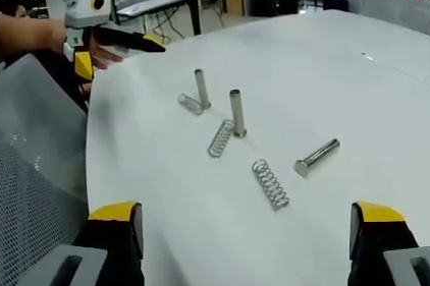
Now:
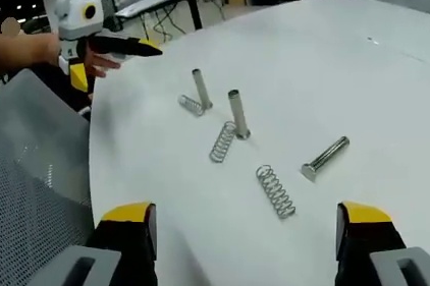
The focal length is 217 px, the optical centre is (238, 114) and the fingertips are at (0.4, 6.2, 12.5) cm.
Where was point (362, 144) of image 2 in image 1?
[351, 146]
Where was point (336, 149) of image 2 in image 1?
[327, 150]
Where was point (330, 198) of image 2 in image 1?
[321, 195]
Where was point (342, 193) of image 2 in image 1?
[334, 190]
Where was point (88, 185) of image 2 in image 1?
[83, 175]
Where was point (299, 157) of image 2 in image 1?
[292, 155]
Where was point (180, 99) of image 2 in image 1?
[180, 97]
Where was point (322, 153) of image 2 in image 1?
[314, 151]
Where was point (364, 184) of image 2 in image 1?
[353, 182]
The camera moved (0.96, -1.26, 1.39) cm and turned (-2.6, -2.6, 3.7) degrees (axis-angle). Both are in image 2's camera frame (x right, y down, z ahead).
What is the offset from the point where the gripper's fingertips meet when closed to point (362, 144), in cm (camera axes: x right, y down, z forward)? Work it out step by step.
Match in image 1: (351, 146)
Lens distortion: noticeable, but triangulation still works here
With the camera's turn undone = (351, 146) rotated by (2.6, 2.6, -3.7) degrees = (365, 129)
Parallax in y = 129 - 144 = -15 px
Pixels from centre = 129 - 114 = 15 px
Depth = (focal length · move down - pixels from centre · move ahead) / parallax = (217 · (-1.26) - 15 · 1.39) / (-15) = (-273.42 - 20.85) / (-15) = -294.27 / (-15) = 19.6 cm
Right of the camera ≈ 12.7 cm
Down from the camera ≈ 3.1 cm
From the fingertips = (right, down, depth) - fingertips = (12.7, 3.1, 19.6) - (0.4, 6.2, 12.5) = (12.3, -3.1, 7.1) cm
Between the fingers? no
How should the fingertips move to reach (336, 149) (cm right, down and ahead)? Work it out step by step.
Match in image 1: (327, 150)
Lens distortion: noticeable, but triangulation still works here
With the camera's turn undone = (327, 150) rotated by (2.6, 2.6, -3.7) degrees = (340, 134)
Parallax in y = 134 - 149 = -15 px
Pixels from centre = 134 - 114 = 20 px
Depth = (focal length · move down - pixels from centre · move ahead) / parallax = (217 · (-1.26) - 20 · 1.39) / (-15) = (-273.42 - 27.8) / (-15) = -301.22 / (-15) = 20.1 cm
Right of the camera ≈ 9.9 cm
Down from the camera ≈ 3.6 cm
From the fingertips = (right, down, depth) - fingertips = (9.9, 3.6, 20.1) - (0.4, 6.2, 12.5) = (9.5, -2.6, 7.6) cm
Between the fingers? no
